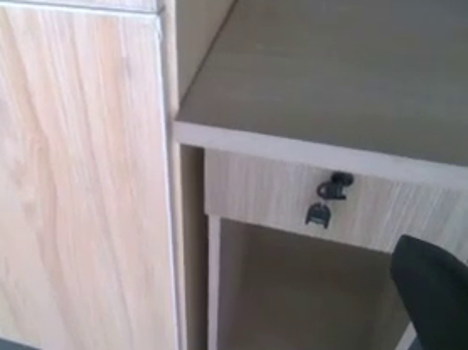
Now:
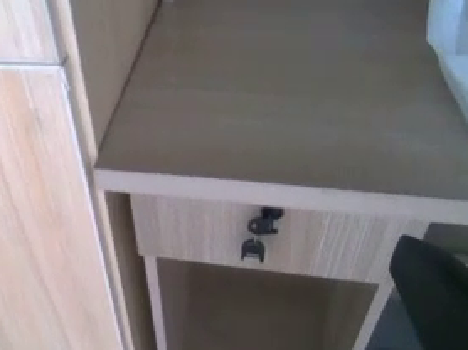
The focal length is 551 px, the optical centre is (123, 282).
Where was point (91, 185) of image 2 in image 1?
[169, 137]
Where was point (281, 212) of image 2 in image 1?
[352, 179]
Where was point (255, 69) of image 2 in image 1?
[338, 41]
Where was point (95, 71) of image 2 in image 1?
[186, 25]
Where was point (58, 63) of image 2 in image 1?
[155, 12]
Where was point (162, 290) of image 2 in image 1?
[222, 252]
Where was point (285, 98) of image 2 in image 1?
[366, 70]
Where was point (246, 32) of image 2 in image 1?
[333, 6]
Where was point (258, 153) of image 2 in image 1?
[335, 120]
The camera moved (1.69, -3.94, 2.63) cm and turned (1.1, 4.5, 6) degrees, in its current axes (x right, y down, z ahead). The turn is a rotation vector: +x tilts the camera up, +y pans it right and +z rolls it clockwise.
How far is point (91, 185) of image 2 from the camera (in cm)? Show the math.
Same point in image 1: (169, 137)
Lens distortion: small
With the camera's turn undone = (169, 137) rotated by (-1.1, -4.5, -6) degrees = (111, 147)
Shift in y = 147 - 185 = -38 px
Pixels from centre = 147 - 282 = -135 px
Depth = (focal length · move down - pixels from centre · move ahead) / shift = (551 · (-3.94) - (-135) · 2.63) / (-38) = (-2170.94 - (-355.05)) / (-38) = -1815.89 / (-38) = 47.8 cm
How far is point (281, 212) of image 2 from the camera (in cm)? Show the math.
Same point in image 1: (352, 179)
Lens distortion: small
With the camera's turn undone = (352, 179) rotated by (-1.1, -4.5, -6) degrees = (291, 172)
Shift in y = 172 - 212 = -40 px
Pixels from centre = 172 - 282 = -110 px
Depth = (focal length · move down - pixels from centre · move ahead) / shift = (551 · (-3.94) - (-110) · 2.63) / (-40) = (-2170.94 - (-289.3)) / (-40) = -1881.64 / (-40) = 47.0 cm
